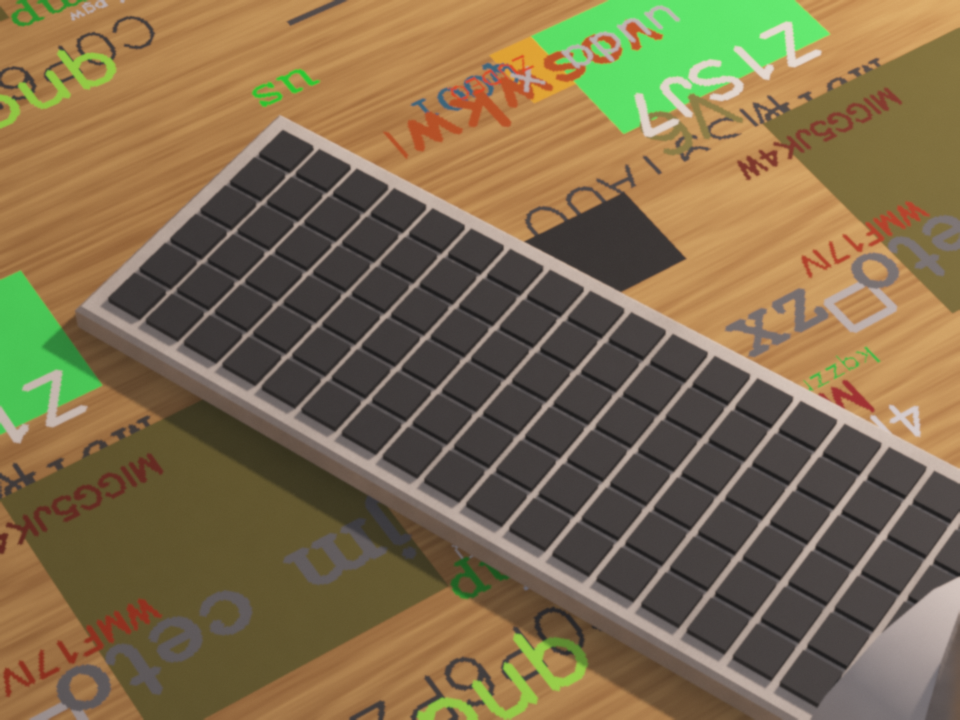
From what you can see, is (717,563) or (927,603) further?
(717,563)

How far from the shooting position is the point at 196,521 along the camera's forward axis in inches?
37.07

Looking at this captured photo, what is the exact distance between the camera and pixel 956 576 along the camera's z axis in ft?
2.983

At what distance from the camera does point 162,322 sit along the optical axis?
38.58 inches

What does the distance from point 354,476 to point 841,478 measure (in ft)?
0.591

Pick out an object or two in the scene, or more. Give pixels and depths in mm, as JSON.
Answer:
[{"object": "keyboard", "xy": [539, 420], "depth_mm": 950}]

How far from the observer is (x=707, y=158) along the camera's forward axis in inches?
41.64

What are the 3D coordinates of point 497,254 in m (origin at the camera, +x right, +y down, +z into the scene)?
(0.007, -0.042, 1.004)

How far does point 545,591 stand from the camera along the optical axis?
36.01 inches

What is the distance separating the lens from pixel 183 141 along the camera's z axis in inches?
41.89

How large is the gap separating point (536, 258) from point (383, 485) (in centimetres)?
12.5

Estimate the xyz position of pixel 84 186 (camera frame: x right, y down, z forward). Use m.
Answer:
(-0.163, -0.072, 1.048)

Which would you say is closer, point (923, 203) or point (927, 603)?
point (927, 603)

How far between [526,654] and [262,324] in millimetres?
172

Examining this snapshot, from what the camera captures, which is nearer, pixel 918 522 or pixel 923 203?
pixel 918 522

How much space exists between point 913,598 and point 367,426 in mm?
210

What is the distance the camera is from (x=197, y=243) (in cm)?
100.6

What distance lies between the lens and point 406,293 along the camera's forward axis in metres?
0.993
